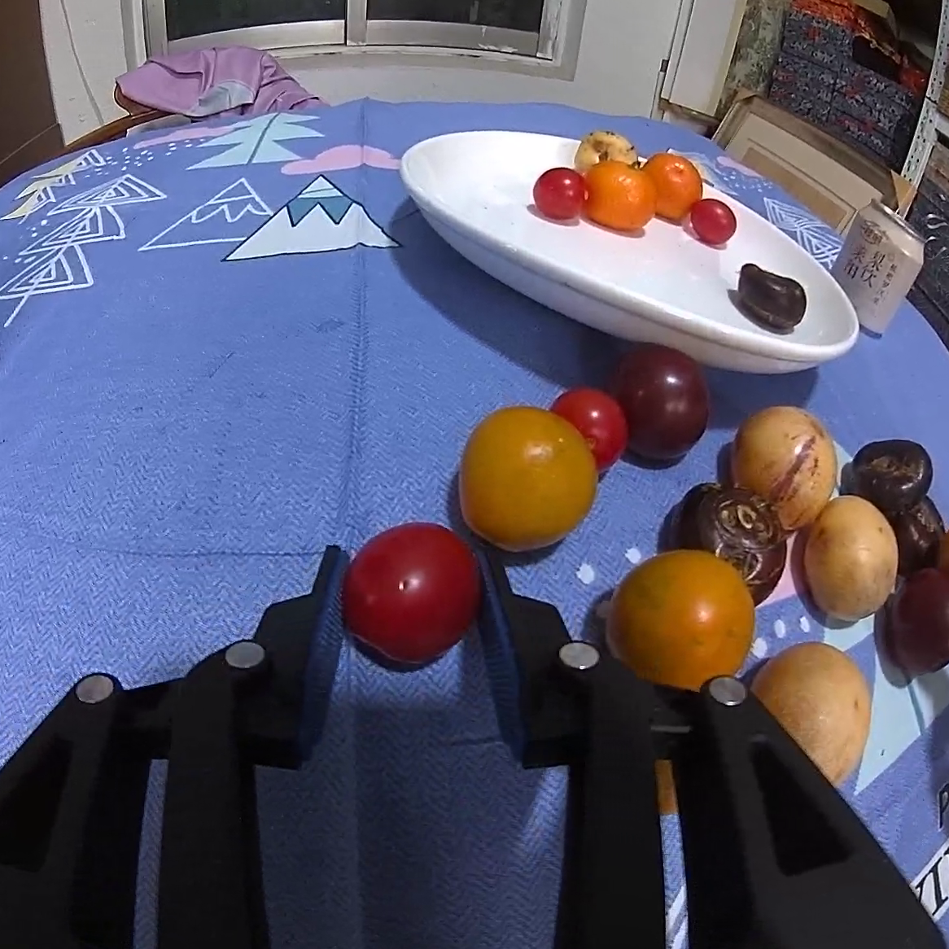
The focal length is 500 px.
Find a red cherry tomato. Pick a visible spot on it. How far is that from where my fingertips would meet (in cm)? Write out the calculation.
Where the fingertips would meet: at (408, 569), depth ≈ 13.1 cm
Red cherry tomato: at (410, 598), depth ≈ 9.9 cm
Ahead = object depth - fingertip depth = 9.9 - 13.1 = -3.2 cm
Right of the fingertips ≈ 0.1 cm
Down from the fingertips ≈ -0.2 cm
Total distance = √(ahead² + right² + down²) = √((-3.2)² + 0.1² + (-0.2)²) = 3.2 cm
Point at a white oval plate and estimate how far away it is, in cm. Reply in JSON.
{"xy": [663, 286], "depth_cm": 21.7}
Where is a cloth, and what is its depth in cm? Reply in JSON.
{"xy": [238, 363], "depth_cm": 18.1}
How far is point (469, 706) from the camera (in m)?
0.109
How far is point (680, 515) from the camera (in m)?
0.131
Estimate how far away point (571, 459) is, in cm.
11.7
